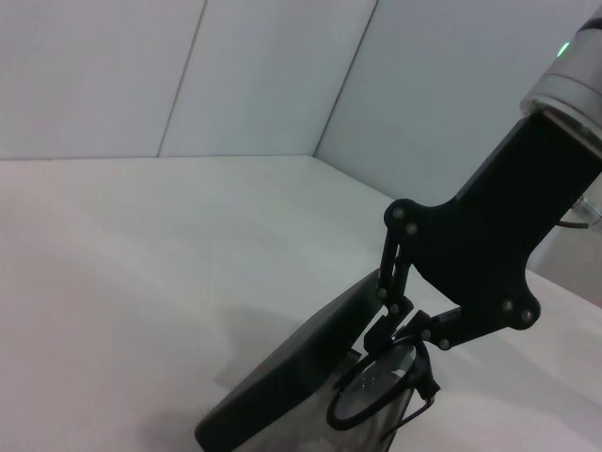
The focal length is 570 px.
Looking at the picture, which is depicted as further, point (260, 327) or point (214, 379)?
point (260, 327)

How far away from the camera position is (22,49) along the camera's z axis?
430 millimetres

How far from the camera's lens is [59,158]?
0.516m

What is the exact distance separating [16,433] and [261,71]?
54.8 centimetres

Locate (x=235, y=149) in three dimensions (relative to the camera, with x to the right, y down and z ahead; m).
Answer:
(-0.078, -0.105, 0.753)

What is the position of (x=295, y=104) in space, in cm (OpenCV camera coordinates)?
(0.1, -18.0, 82.4)

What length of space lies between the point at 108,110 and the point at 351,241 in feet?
0.939

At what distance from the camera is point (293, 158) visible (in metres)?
0.890

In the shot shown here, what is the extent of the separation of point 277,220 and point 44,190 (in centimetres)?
23.3

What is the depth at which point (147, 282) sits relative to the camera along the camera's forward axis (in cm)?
39.2

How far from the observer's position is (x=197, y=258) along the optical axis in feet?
1.481

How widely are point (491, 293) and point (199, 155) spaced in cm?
50.2

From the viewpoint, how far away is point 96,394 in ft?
0.922

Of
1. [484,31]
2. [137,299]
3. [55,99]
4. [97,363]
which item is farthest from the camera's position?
[484,31]

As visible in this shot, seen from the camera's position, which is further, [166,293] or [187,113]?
[187,113]

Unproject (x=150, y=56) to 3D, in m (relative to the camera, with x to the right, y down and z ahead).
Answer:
(-0.135, -0.163, 0.542)

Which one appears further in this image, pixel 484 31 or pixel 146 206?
pixel 484 31

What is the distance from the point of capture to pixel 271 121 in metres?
0.794

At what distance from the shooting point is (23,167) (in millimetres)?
474

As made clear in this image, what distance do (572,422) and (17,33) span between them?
513mm

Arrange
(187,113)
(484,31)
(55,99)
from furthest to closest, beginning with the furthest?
1. (484,31)
2. (187,113)
3. (55,99)

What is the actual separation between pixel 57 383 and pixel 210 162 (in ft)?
1.453

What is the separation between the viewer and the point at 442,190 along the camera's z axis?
2.868ft
